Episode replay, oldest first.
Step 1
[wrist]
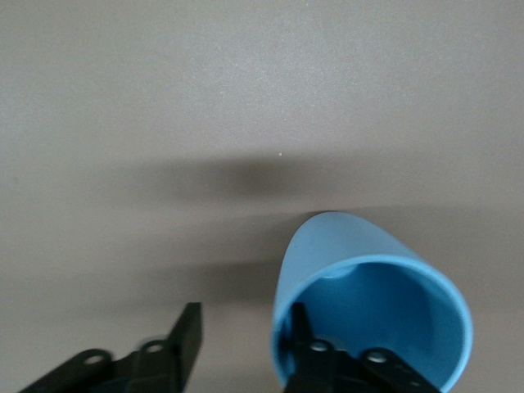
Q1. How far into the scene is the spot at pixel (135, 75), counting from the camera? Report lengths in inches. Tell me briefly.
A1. 7.7 inches, roughly.

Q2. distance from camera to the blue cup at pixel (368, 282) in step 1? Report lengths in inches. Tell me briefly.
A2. 8.4 inches from the camera.

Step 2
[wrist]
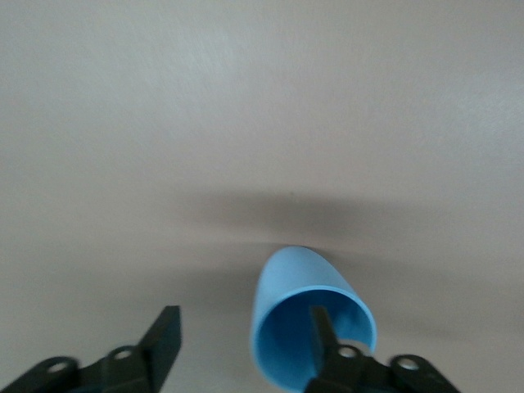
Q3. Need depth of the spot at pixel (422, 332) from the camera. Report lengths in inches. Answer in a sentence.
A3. It's roughly 11.9 inches from the lens.

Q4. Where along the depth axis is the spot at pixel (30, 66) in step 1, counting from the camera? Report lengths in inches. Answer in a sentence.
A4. The depth is 7.7 inches.

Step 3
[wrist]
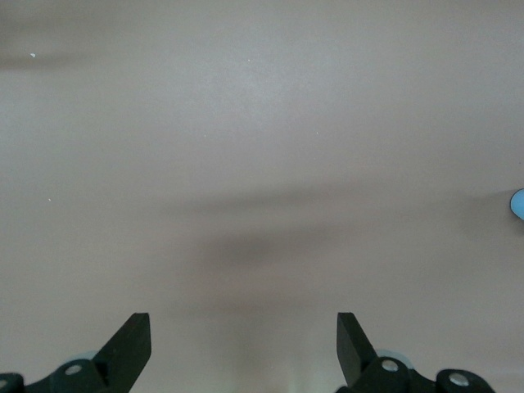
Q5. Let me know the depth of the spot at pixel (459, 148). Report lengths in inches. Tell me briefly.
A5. Close to 21.9 inches.

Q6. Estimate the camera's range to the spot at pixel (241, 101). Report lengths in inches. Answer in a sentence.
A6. That's 21.2 inches.

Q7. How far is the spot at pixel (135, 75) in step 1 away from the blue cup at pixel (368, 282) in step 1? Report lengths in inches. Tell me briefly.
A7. ~7.9 inches

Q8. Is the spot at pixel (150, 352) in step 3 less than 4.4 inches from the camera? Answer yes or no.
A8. no

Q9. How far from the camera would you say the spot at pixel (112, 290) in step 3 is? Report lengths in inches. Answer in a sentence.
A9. The camera is 24.4 inches from the spot at pixel (112, 290) in step 3.

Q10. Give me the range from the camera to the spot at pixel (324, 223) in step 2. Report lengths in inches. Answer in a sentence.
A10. I'd estimate 10.6 inches.

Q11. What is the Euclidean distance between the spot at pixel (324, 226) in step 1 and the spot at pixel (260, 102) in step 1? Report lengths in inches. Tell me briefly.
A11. ~3.4 inches

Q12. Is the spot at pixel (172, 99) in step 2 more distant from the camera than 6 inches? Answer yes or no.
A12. yes

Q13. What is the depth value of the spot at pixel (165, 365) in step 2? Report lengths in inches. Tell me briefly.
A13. Around 5.4 inches.

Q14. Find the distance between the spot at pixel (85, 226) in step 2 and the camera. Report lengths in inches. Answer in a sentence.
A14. That's 10.3 inches.

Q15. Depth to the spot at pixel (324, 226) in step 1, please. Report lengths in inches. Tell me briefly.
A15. Looks like 7.7 inches.

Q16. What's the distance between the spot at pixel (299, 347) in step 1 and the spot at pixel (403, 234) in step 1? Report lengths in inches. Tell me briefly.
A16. 5.4 inches or so.

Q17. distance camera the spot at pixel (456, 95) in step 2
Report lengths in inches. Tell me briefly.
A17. 9.7 inches.

